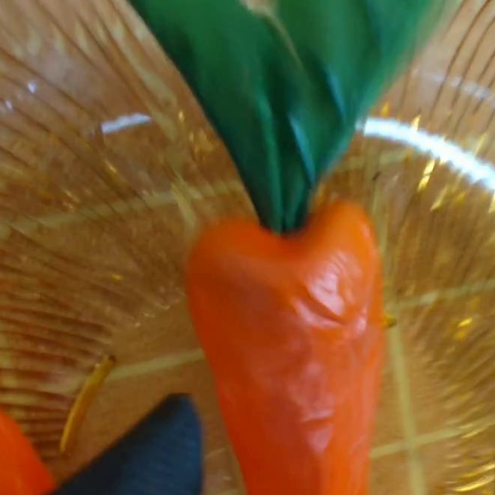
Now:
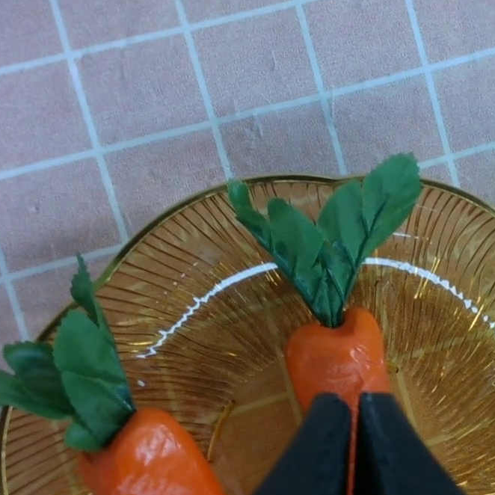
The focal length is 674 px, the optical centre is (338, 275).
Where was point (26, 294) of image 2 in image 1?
out of view
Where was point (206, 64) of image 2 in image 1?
out of view
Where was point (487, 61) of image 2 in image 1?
out of view
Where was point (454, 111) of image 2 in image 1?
out of view
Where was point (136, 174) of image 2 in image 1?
out of view
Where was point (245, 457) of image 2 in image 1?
hidden
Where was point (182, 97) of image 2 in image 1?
out of view
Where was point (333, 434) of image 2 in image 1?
on the gripper
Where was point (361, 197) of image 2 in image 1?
out of view
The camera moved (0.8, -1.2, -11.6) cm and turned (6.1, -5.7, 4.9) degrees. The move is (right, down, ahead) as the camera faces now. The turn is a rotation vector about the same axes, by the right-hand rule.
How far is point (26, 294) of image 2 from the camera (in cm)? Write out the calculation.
In image 1: out of view, so can't triangulate
Depth by eye ≈ 27.0 cm
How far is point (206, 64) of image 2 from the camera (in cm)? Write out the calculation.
In image 1: out of view, so can't triangulate
Depth by eye ≈ 27.9 cm
